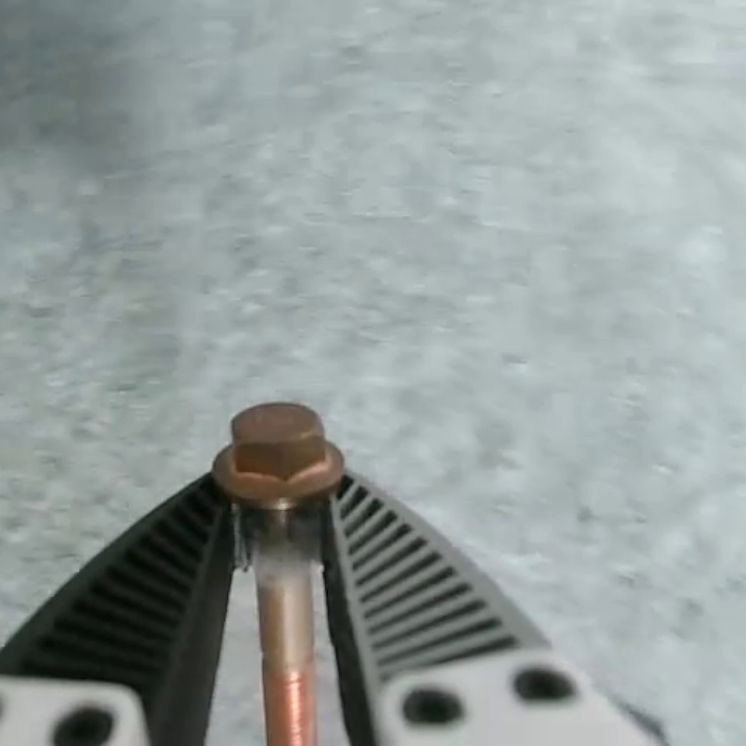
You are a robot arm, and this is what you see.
> How wide do my fingers need to spread to hold the bolt, in inches? Digits only.
0.8
> I want to know how far the grey mat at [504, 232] is from the camera. I need it in inches. Digits only.
8.7
> Distance between the bolt at [280, 449] and the grey mat please
I need it in inches. Digits only.
5.4
